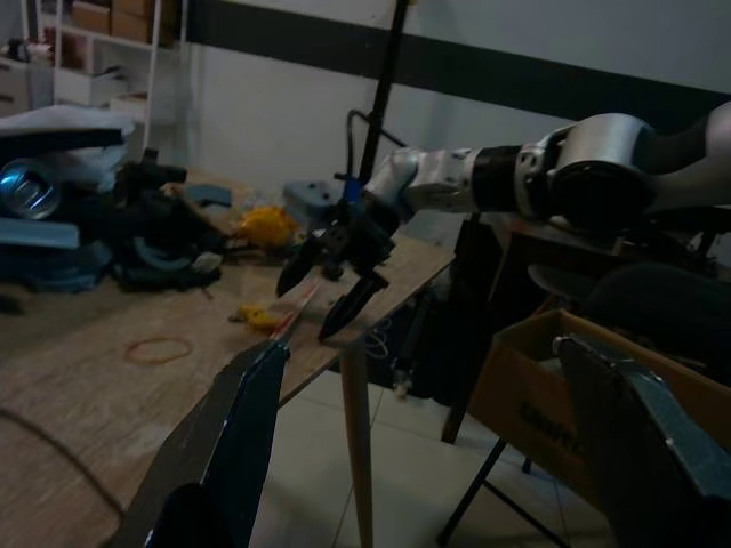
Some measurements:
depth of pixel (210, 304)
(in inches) 17.3
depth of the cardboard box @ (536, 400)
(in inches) 34.1
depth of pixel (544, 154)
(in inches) 14.5
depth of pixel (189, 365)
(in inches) 13.5
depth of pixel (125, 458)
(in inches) 10.0
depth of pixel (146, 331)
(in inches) 14.7
